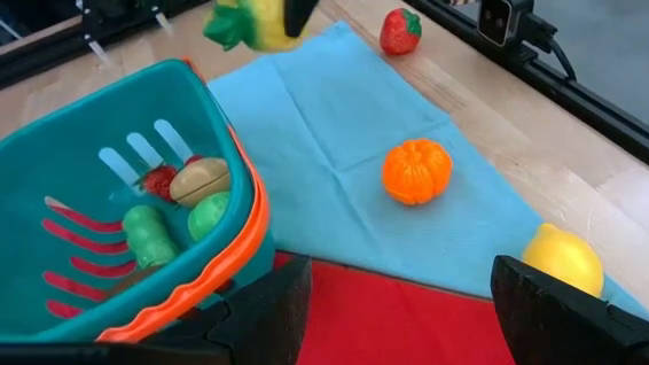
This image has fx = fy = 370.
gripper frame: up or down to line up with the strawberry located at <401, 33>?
up

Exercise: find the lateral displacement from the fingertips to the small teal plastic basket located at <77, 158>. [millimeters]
left by 266 mm

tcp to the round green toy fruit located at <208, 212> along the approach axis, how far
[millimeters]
approximately 149 mm

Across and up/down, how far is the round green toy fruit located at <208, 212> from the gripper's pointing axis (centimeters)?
left by 12.6 cm; down by 3.5 cm

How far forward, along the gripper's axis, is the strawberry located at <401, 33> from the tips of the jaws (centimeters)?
approximately 33.5 cm

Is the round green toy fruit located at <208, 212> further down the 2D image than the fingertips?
no

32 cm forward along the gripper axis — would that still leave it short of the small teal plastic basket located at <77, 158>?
no

